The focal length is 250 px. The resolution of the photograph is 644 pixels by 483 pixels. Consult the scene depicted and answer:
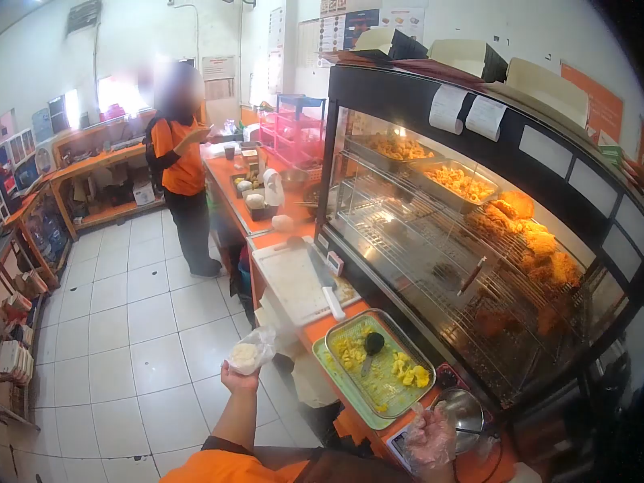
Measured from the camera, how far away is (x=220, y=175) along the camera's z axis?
4.821 feet

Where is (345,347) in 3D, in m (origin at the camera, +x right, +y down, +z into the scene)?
(0.067, 0.282, 0.621)

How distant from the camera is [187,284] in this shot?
1649mm

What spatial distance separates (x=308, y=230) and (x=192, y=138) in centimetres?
75.6

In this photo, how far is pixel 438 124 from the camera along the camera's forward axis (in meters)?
0.36

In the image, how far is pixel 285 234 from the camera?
0.97 meters

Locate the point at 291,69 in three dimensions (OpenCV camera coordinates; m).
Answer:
(-0.189, -1.320, 1.553)

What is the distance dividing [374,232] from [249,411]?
66.0 centimetres

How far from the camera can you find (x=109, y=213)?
206.4cm

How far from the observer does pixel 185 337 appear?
4.482 feet

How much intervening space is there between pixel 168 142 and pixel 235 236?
82.9 cm

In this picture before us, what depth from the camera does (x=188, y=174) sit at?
4.218ft

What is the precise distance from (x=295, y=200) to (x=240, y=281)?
0.81 meters

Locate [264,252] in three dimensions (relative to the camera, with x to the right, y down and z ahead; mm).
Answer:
(-208, 41, 874)

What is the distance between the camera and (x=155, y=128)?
0.95 meters

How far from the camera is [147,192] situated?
2.20 metres

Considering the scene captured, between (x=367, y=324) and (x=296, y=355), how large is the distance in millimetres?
495

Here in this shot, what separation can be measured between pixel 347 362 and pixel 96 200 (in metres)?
3.04
